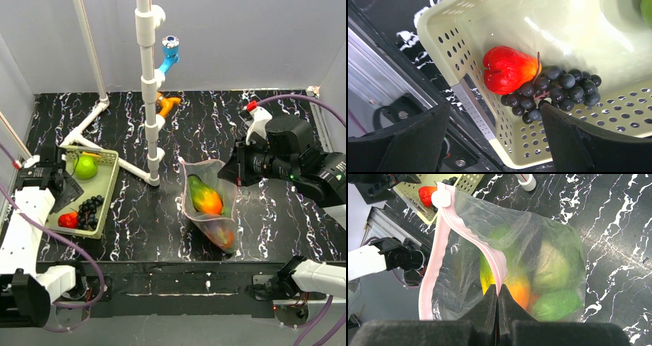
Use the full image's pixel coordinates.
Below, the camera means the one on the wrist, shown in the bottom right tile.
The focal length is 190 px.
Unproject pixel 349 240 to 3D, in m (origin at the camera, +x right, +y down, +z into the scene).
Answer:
(-0.578, -0.073, 0.725)

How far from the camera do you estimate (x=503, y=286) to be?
0.14m

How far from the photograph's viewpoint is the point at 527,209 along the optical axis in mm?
474

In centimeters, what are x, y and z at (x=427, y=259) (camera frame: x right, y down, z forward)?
(-22.6, -0.3, 59.9)

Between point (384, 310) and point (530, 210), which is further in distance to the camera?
point (384, 310)

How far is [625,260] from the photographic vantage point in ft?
1.26

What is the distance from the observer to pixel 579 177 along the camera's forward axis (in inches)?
16.78

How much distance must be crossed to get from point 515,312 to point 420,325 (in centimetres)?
6.1

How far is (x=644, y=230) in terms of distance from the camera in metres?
0.37

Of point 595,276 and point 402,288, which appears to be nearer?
point 595,276

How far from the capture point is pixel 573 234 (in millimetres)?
426

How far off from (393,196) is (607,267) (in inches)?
21.33

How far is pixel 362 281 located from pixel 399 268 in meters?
0.22

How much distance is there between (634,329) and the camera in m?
0.37

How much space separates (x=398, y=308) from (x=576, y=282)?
1.922 feet

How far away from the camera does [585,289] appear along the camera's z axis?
411mm

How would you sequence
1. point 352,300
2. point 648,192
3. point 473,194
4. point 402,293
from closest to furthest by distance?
1. point 648,192
2. point 473,194
3. point 402,293
4. point 352,300
